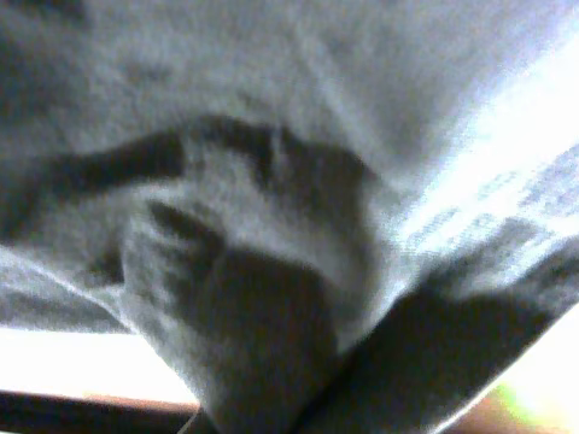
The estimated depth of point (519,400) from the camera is 124 millimetres.
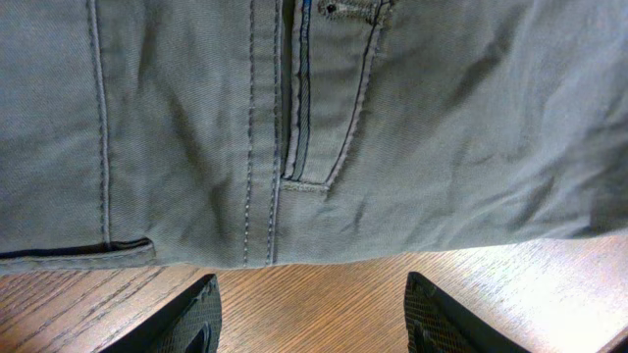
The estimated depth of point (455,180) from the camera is 157 millimetres.
